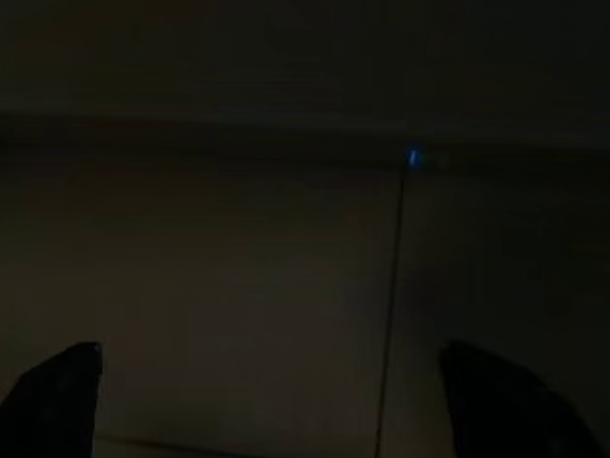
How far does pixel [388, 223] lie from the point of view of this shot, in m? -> 0.702m.
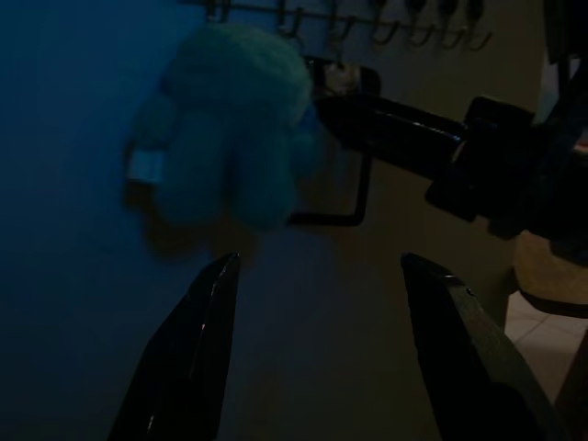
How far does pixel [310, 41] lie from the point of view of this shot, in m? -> 0.228m.
